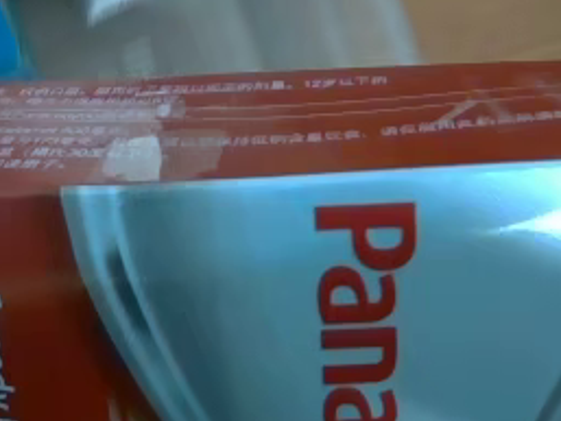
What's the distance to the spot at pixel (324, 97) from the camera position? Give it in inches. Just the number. 2.7
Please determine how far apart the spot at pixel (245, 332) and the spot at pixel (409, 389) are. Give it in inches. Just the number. 0.6
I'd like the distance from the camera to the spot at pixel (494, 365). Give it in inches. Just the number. 2.5
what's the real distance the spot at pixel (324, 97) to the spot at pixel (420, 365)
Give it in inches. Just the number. 1.0
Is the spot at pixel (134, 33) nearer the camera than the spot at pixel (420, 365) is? No.
